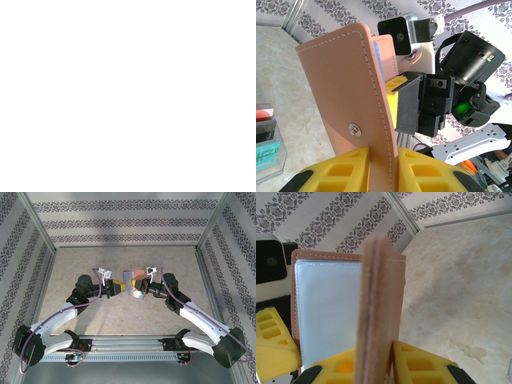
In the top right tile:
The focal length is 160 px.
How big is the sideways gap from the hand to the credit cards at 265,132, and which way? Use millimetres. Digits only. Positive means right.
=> -219
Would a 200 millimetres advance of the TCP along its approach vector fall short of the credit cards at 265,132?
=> nope
